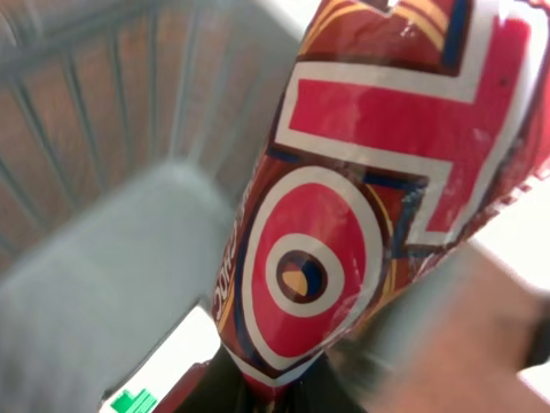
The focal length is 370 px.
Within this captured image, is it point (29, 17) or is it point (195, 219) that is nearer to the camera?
point (29, 17)

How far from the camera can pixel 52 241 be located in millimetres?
400

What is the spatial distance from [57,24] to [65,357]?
12.45 inches

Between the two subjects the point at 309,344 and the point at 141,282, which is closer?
the point at 309,344

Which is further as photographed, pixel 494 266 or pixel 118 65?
pixel 494 266

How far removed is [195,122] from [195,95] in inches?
1.37

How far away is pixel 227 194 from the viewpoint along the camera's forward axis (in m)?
0.475

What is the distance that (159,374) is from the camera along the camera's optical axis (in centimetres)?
37.7

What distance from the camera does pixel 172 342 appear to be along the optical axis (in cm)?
39.3

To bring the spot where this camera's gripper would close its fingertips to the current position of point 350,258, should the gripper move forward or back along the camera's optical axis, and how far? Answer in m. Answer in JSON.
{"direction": "back", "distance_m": 0.033}

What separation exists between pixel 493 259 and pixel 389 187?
27.21 inches

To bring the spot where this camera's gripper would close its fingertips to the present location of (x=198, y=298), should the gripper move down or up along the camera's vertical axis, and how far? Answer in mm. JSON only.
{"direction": "down", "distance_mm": 77}

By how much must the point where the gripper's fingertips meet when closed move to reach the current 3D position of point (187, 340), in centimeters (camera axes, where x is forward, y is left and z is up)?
(30.4, 9.1, -11.1)

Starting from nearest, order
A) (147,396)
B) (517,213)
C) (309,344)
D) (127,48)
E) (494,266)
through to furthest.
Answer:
(309,344)
(127,48)
(147,396)
(517,213)
(494,266)

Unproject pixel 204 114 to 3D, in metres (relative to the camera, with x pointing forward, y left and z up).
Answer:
(0.394, 0.075, 0.098)

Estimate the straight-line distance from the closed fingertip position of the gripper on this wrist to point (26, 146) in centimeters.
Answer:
28.2

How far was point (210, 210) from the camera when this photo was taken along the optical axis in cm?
49.6

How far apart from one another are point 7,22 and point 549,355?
73.2 cm

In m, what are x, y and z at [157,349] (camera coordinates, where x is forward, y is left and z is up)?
(0.390, 0.125, -0.152)

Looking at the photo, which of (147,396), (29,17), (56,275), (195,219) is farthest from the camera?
(195,219)

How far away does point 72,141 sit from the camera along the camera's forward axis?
319 millimetres

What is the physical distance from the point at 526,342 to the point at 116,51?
706 mm

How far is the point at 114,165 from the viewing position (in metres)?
0.394

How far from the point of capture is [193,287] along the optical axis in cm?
44.7

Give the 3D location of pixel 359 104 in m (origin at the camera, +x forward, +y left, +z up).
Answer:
(0.061, -0.014, 0.016)

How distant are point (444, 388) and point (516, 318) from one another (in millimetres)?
205

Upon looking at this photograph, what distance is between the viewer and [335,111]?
0.204ft
